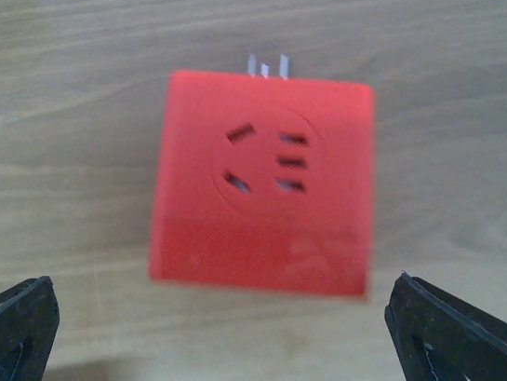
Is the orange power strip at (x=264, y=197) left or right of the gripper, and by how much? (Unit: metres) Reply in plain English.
With respect to the gripper tips, the lateral displacement of the orange power strip at (x=264, y=197) is 0.011 m right.
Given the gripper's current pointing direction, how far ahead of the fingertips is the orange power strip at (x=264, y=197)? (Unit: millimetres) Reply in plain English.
The axial distance from the jaws to the orange power strip at (x=264, y=197) is 13 mm.
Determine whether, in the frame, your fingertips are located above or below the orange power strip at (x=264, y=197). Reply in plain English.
In the frame, the fingertips are below the orange power strip at (x=264, y=197).
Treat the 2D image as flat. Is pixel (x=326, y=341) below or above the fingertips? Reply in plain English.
Pixel (x=326, y=341) appears below the fingertips in the 2D image.
